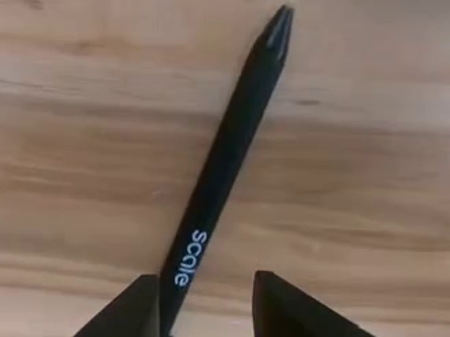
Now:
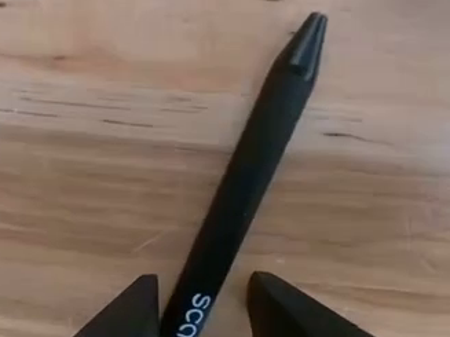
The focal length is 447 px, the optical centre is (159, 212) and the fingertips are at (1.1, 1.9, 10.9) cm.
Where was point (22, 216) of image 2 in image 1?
[56, 173]
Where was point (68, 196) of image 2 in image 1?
[92, 155]
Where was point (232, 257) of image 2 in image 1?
[223, 204]
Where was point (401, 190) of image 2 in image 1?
[360, 147]
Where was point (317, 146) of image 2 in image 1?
[289, 112]
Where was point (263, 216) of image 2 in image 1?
[247, 170]
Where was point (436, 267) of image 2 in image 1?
[392, 210]
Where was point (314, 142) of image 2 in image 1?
[286, 108]
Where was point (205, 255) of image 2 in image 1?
[202, 199]
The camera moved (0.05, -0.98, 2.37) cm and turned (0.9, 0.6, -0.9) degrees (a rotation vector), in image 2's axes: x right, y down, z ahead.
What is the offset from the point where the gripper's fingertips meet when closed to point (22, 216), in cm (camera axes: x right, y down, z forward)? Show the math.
In image 1: (56, 173)
Lens distortion: small
Without the rotation = (56, 173) rotated by (-0.9, -0.6, 0.9) degrees = (52, 178)
Parallax in y = 178 - 216 = -38 px
Pixels from centre = 178 - 212 = -34 px
Depth = (focal length * move down - pixels from centre * move ahead) / parallax = (447 * (-0.98) - (-34) * 2.37) / (-38) = (-438.06 - (-80.58)) / (-38) = -357.48 / (-38) = 9.4 cm
Right of the camera = (x - centre x) * depth / focal length = (22 - 159) * 9.4 / 447 = -2.9 cm
Down from the camera = (y - centre y) * depth / focal length = (216 - 212) * 9.4 / 447 = 0.1 cm
Offset = (right, down, depth) - fingertips = (-2.9, 0.1, 9.4) - (1.1, 1.9, 10.9) = (-4.0, -1.8, -1.5) cm
If I closed now, would that point be between the fingertips? no
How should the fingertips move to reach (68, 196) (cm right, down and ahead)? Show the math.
In image 1: (92, 155)
Lens distortion: small
Without the rotation = (92, 155) rotated by (-0.9, -0.6, 0.9) degrees = (88, 161)
Parallax in y = 161 - 196 = -35 px
Pixels from centre = 161 - 212 = -51 px
Depth = (focal length * move down - pixels from centre * move ahead) / parallax = (447 * (-0.98) - (-51) * 2.37) / (-35) = (-438.06 - (-120.87)) / (-35) = -317.19 / (-35) = 9.1 cm
Right of the camera = (x - centre x) * depth / focal length = (68 - 159) * 9.1 / 447 = -1.9 cm
Down from the camera = (y - centre y) * depth / focal length = (196 - 212) * 9.1 / 447 = -0.3 cm
Offset = (right, down, depth) - fingertips = (-1.9, -0.3, 9.1) - (1.1, 1.9, 10.9) = (-3.0, -2.2, -1.8) cm
If I closed now, would that point be between the fingertips? no
